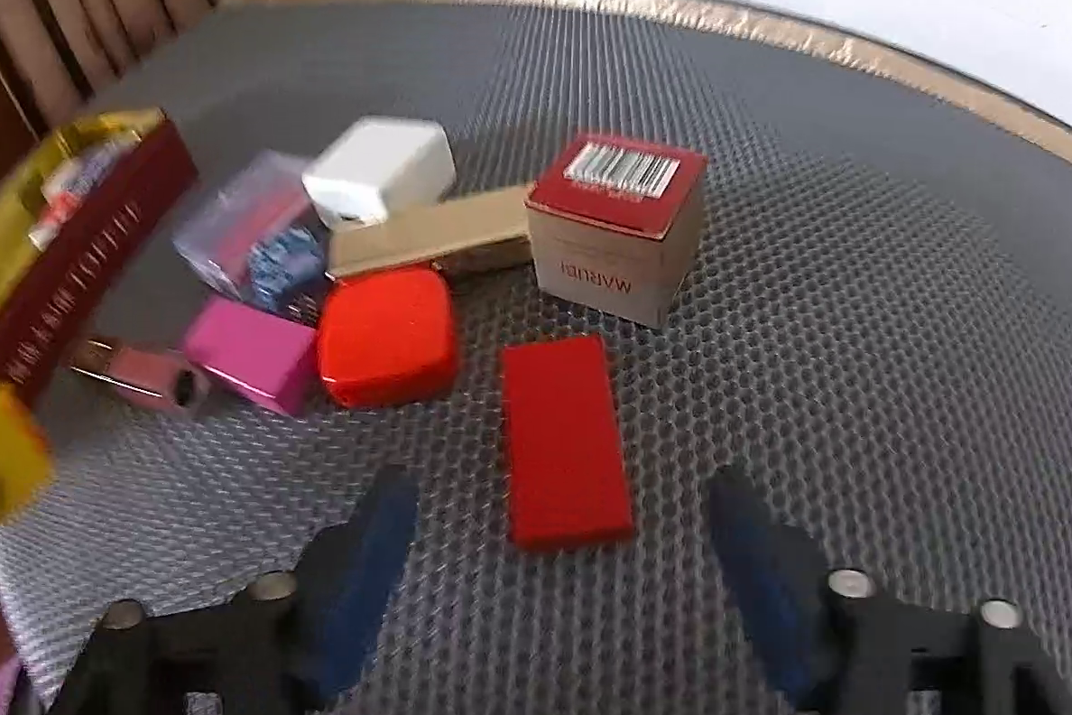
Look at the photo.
**Question:** camera to the pink block at (261, 355) distance pls
Give it in millimetres. Leave out the unit.
**Answer:** 161

**Question:** Could you tell me whether the red block at (562, 436) would fit into a gap 10 millimeters wide? (yes/no)
**Answer:** No

